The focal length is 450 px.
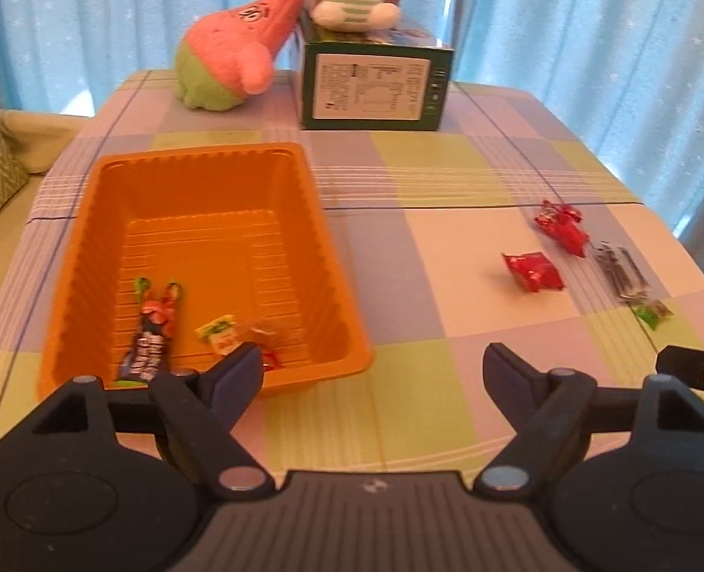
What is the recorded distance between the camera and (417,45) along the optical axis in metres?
0.536

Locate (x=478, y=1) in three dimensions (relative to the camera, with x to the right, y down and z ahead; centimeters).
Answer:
(25.2, -57.2, 75.2)

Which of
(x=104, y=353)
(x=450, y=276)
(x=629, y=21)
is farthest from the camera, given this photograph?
(x=629, y=21)

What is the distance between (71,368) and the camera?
255 millimetres

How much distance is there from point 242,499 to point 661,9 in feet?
3.565

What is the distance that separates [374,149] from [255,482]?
1.812ft

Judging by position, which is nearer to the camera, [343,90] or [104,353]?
[104,353]

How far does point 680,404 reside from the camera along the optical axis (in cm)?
7.3

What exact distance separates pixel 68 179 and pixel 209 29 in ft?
0.947

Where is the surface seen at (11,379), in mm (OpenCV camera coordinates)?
(-278, 84, 284)

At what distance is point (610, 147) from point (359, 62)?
745mm

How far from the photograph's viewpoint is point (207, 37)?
1.772ft

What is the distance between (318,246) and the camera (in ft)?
1.132

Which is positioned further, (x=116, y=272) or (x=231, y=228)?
(x=231, y=228)

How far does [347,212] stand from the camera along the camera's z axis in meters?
0.475

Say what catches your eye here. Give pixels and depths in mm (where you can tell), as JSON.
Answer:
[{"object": "orange tray", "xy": [206, 162], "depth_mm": 417}, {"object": "dark bar wrapper", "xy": [149, 343], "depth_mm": 308}, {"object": "clear-wrapped candy", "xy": [266, 337]}, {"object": "green box", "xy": [374, 93], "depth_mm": 567}, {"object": "pink plush", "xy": [236, 42], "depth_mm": 544}, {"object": "green-yellow candy", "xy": [218, 334], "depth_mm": 336}]

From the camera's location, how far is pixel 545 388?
97 millimetres

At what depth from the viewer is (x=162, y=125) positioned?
1.856 feet
